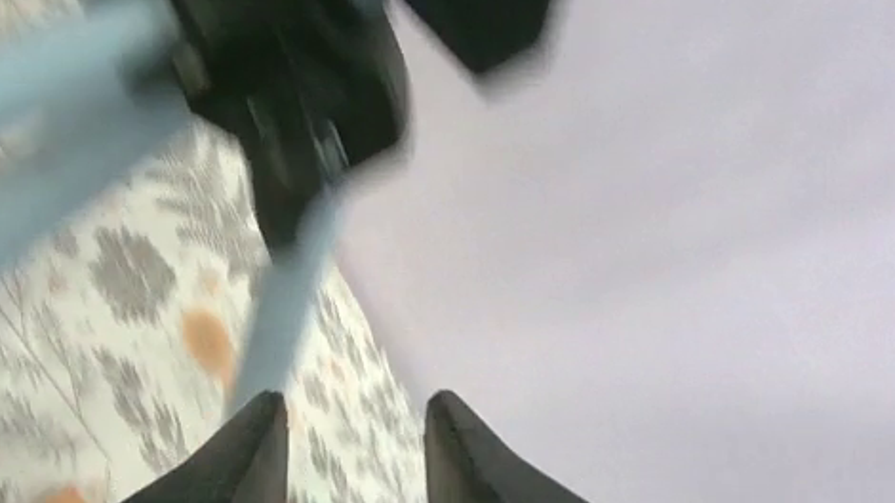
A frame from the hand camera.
How far sideways must you move the gripper to be aligned with the tripod hub @ (x=286, y=50) (mm)? 10 millimeters left.
What's the approach distance from the fingertips to the tripod hub @ (x=286, y=50) (mm)? 28 millimeters.
